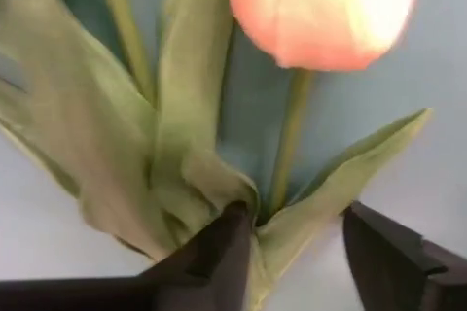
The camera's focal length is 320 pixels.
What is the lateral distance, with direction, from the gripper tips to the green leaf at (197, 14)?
Roughly 3.1cm left for the green leaf at (197, 14).
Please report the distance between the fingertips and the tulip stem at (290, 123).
The gap is 3.2cm.
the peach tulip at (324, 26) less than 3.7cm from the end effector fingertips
nope
